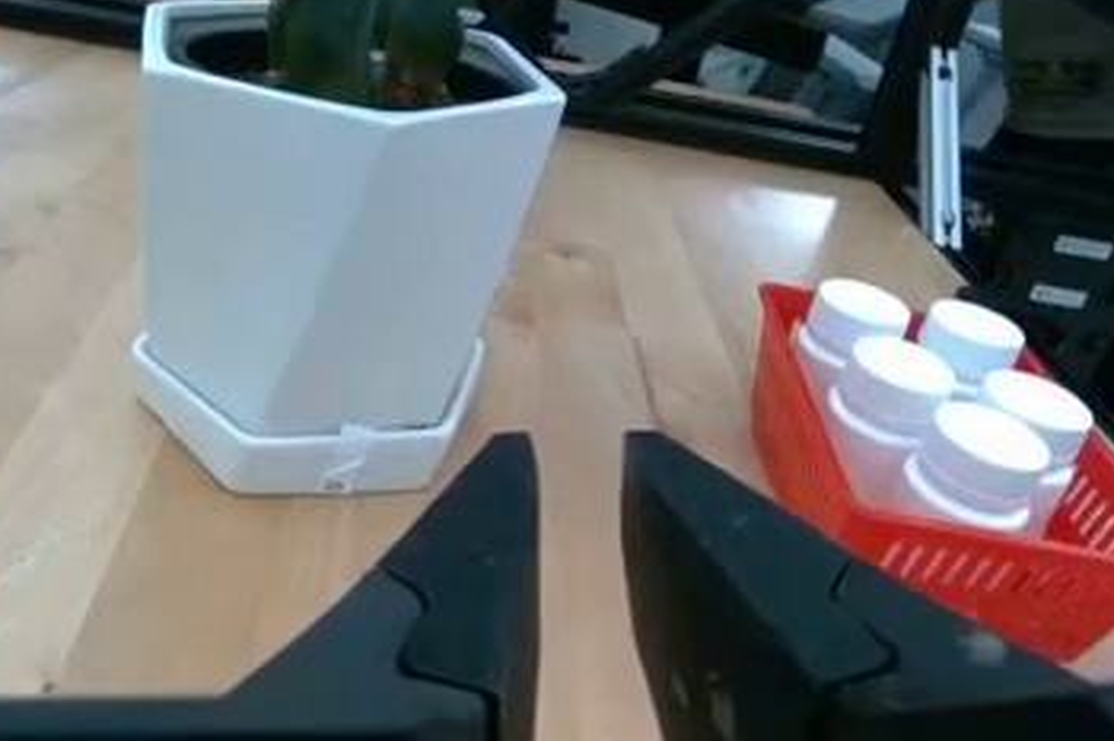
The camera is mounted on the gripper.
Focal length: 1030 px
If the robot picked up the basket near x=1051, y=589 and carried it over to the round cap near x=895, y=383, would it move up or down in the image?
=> up
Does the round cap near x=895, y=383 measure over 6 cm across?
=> no
